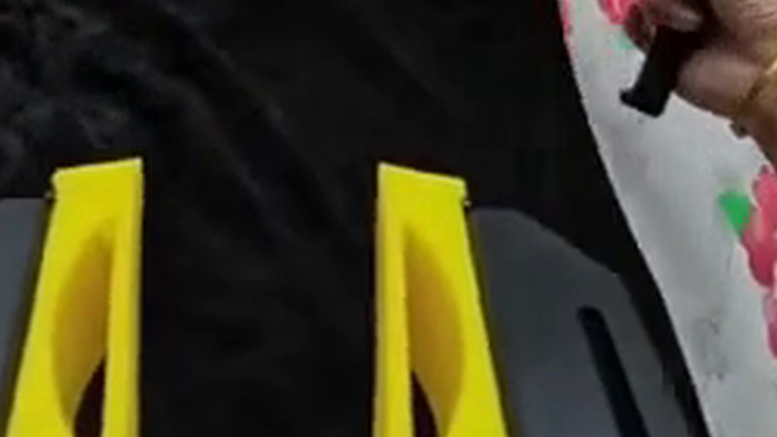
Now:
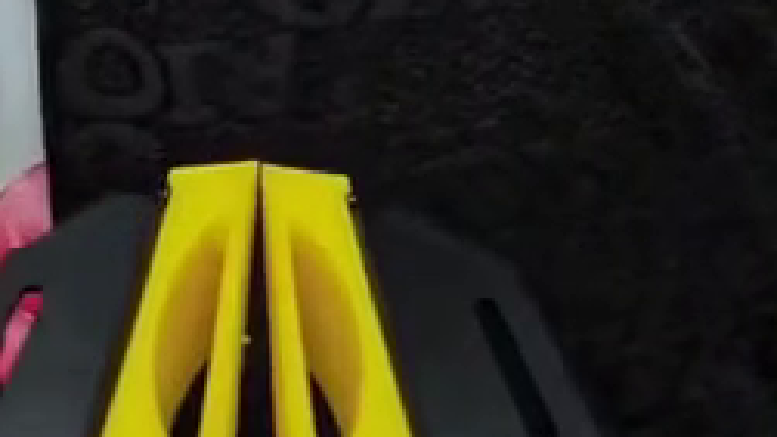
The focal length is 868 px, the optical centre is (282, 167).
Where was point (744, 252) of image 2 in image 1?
out of view
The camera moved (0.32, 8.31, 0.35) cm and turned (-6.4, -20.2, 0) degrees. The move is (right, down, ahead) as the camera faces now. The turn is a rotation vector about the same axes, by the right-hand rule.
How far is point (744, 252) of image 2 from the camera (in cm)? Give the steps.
Same point in image 1: out of view, so can't triangulate
Estimated depth ≈ 29.2 cm
